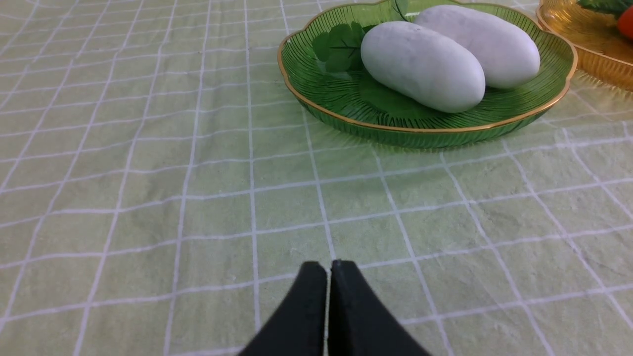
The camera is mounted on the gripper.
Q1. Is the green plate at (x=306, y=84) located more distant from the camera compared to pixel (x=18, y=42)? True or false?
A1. False.

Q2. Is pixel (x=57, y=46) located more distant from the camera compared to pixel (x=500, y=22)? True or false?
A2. True.

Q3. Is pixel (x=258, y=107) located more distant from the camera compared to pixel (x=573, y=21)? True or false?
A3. False.

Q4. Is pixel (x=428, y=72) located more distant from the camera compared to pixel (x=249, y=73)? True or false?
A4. False.

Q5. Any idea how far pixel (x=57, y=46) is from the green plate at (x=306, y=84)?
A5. 31.0 cm.

